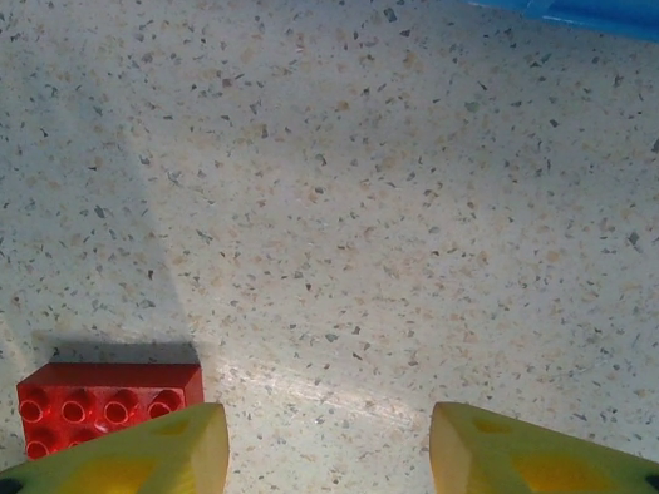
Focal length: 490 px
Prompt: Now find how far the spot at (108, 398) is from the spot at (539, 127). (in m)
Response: 0.176 metres.

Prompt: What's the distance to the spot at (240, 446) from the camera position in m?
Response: 0.195 metres.

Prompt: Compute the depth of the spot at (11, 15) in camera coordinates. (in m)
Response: 0.168 metres.

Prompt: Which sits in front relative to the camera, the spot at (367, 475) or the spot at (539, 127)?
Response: The spot at (539, 127).

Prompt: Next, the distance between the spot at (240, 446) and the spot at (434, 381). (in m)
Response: 0.081 metres.

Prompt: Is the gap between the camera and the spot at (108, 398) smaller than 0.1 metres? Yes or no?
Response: No.

